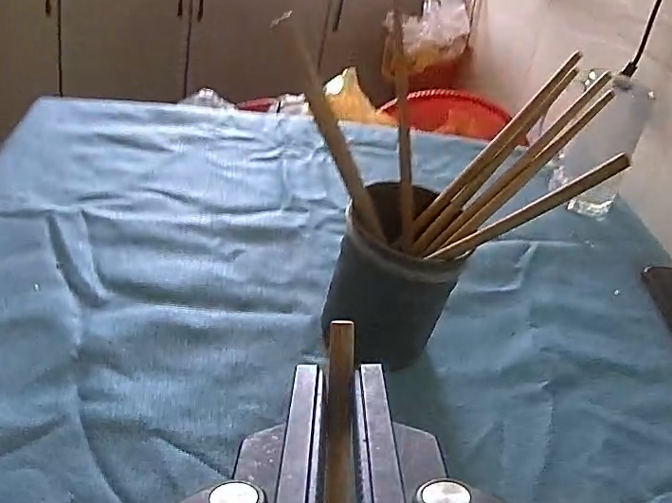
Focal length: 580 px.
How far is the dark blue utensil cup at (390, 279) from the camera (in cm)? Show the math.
Actual size ≈ 7.3 cm
Edge pixels: (339, 254), (444, 306)
Size in the image = √((444 - 339)² + (306 - 254)²) = 117 px
Depth = focal length × actual size / size in the image = 580 × 7.3 / 117 = 36.2 cm
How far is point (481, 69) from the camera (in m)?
1.343
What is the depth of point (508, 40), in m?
1.209
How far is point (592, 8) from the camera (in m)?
0.897
